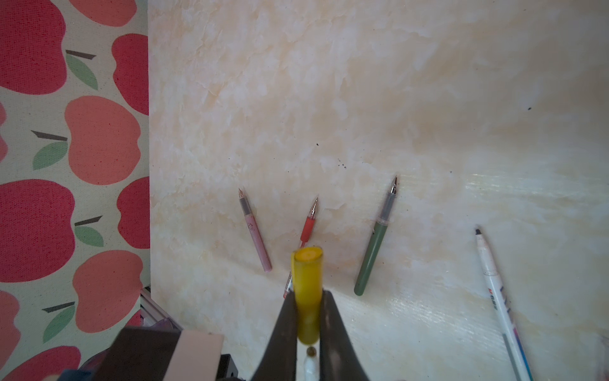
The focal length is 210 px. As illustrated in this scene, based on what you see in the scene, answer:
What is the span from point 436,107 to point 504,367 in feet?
0.68

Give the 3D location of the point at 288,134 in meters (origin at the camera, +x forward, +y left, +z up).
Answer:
(0.281, 0.026, 0.058)

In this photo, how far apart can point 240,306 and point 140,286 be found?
426 millimetres

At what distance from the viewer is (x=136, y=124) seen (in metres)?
0.54

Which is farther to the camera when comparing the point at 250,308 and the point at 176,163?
the point at 176,163

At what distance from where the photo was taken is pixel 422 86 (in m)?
0.19

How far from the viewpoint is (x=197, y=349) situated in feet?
0.32

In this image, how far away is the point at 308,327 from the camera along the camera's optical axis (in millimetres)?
85

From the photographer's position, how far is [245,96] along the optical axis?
1.060 ft

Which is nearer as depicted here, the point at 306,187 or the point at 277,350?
the point at 277,350

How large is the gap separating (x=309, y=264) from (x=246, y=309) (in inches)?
12.74

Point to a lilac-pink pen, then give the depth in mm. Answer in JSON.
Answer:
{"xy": [255, 231], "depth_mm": 313}

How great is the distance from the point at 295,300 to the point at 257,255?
257 millimetres

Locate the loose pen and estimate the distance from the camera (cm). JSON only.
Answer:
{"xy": [494, 280], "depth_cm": 16.5}

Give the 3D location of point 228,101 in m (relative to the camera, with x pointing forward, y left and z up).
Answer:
(0.346, 0.129, 0.121)

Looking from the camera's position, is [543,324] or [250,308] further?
[250,308]

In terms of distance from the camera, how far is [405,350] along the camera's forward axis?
21.0cm

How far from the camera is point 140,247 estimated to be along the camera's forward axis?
57.2 cm

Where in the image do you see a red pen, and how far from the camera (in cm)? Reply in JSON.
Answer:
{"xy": [308, 224], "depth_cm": 25.9}

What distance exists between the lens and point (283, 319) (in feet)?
0.24
